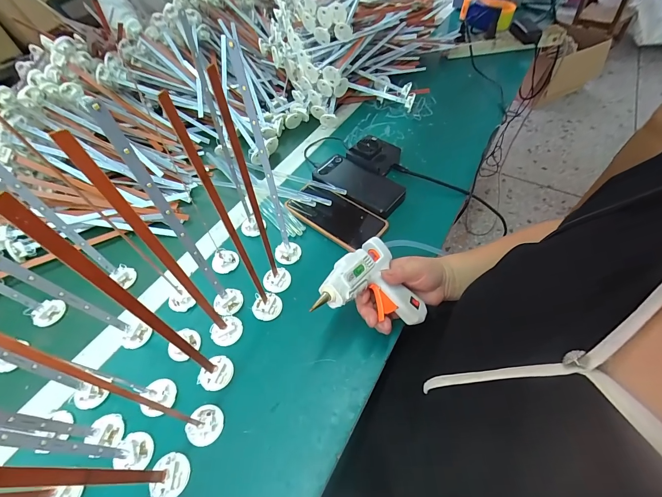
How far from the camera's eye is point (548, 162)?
1537 mm

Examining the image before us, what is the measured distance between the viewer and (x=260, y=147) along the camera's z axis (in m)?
0.32

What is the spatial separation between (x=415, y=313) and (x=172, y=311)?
319mm

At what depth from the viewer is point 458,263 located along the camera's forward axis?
406 mm

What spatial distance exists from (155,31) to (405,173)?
1.909 ft

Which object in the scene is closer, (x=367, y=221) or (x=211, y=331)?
(x=211, y=331)

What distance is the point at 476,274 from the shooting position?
1.317 feet

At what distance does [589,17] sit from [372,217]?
2373 millimetres

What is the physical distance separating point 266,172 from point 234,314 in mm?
196

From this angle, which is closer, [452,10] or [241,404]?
[241,404]

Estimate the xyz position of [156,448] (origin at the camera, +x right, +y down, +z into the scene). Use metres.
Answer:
(-0.185, 0.213, 0.330)

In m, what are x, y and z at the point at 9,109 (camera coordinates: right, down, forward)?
(-0.486, -0.210, 0.469)

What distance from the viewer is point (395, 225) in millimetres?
571

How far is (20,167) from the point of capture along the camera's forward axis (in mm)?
501

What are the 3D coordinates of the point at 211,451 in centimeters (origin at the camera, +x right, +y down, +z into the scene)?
(-12.7, 21.5, 33.0)

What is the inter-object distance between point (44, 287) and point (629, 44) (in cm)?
271.4

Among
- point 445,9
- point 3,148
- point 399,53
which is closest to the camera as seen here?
point 3,148

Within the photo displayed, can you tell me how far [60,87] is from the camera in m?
0.55

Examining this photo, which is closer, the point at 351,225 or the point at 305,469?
the point at 305,469

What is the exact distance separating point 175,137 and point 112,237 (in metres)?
0.23

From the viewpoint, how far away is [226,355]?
38.5cm

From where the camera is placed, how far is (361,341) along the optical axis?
394mm

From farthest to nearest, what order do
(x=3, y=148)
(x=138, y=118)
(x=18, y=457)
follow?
(x=138, y=118)
(x=3, y=148)
(x=18, y=457)
